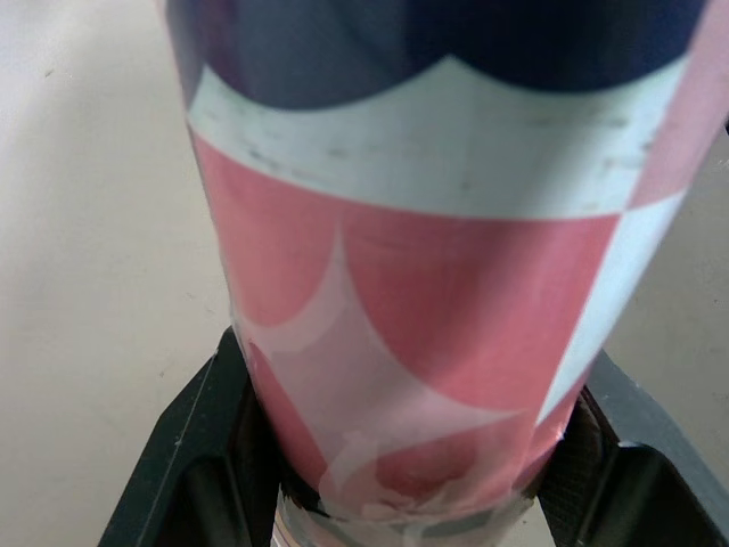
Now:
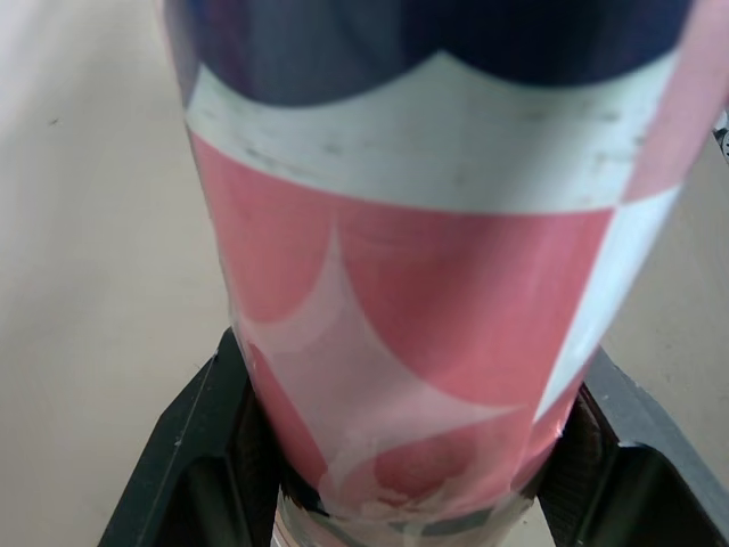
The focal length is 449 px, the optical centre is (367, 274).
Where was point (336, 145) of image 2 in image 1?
moved
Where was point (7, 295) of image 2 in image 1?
[25, 285]
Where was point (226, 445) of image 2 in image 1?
on the gripper
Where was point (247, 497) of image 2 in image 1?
on the gripper
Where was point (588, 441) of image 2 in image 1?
on the gripper
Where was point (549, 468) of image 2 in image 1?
on the gripper
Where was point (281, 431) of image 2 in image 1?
on the gripper
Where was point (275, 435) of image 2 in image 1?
on the gripper
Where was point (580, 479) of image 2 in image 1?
on the gripper
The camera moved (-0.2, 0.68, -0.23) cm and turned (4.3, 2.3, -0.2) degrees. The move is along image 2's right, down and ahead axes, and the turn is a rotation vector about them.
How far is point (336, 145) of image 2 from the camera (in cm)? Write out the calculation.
Match in image 1: it moved, so can't triangulate
Estimated depth: about 4.7 cm
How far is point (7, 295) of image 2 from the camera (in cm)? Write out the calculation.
Match in image 1: (25, 285)
Lens distortion: too large to triangulate
Estimated depth: about 14.2 cm
